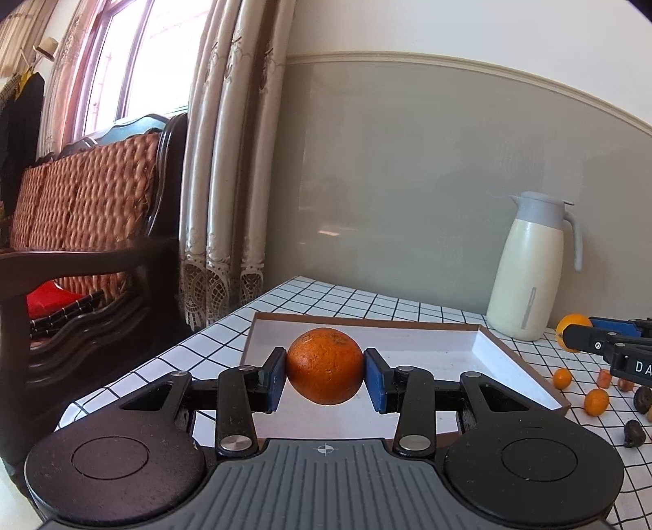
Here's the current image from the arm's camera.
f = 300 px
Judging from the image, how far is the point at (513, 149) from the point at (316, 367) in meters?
Around 0.659 metres.
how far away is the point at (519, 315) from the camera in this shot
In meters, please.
The camera is 0.473 metres from the point at (519, 315).
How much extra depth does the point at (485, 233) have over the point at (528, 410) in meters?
Just about 0.526 metres.
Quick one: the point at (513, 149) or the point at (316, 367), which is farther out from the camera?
Probably the point at (513, 149).
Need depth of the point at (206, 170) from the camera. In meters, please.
The depth is 0.594 metres.
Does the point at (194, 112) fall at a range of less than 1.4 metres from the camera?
Yes.
